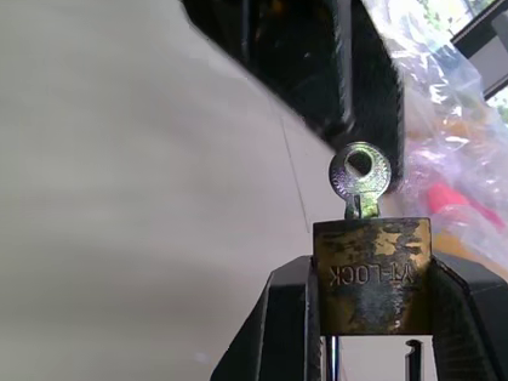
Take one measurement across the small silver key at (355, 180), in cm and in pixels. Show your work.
Real size ≈ 1.2 cm
Edge pixels: (330, 180), (389, 180)
Size in pixels = 389 - 330 = 59 px
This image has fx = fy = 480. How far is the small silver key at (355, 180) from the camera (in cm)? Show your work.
Depth = focal length · real size / size in pixels = 480 · 1.2 / 59 = 9.8 cm
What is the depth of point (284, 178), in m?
0.371
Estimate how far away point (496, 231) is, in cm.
44.3
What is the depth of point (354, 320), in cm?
9.3
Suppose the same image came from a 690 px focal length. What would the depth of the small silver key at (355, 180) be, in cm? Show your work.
Depth = focal length · real size / size in pixels = 690 · 1.2 / 59 = 14.0 cm
